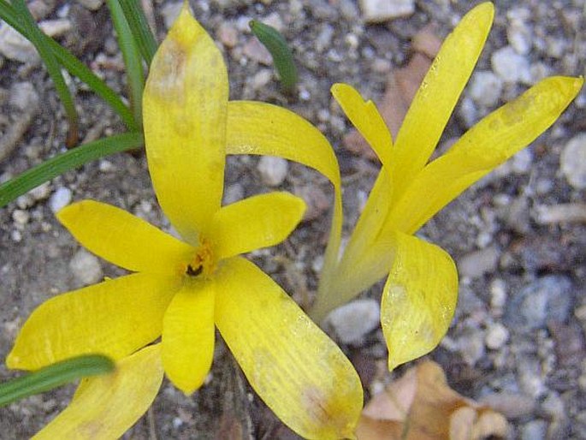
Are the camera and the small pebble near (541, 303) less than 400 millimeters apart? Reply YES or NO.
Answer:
YES
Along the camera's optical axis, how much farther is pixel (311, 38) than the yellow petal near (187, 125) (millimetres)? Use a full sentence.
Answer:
Along the optical axis, pixel (311, 38) is offset behind the yellow petal near (187, 125) by 53 millimeters.
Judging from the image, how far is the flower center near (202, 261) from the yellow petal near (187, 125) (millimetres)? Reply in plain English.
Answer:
Straight-line distance, the flower center near (202, 261) to the yellow petal near (187, 125): 17 millimeters.
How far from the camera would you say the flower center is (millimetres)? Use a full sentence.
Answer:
In camera coordinates, the flower center has a depth of 151 millimeters.
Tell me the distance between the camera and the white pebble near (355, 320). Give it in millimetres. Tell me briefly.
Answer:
The white pebble near (355, 320) sits 182 millimeters from the camera.
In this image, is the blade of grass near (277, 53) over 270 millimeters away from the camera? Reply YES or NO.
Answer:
NO
